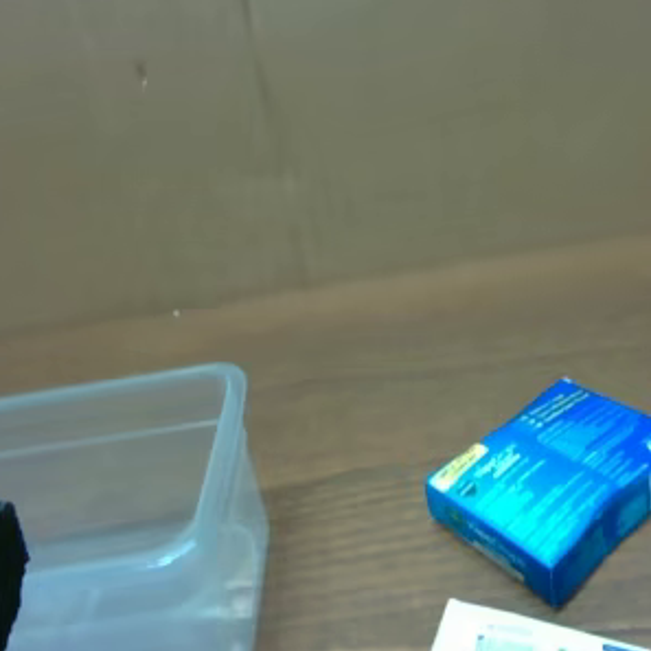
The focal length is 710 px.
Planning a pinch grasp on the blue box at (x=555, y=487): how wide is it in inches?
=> 3.0 in
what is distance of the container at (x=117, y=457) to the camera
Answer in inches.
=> 15.5 in
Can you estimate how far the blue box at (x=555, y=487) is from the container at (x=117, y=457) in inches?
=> 9.2 in
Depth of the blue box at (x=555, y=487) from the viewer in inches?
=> 13.3 in
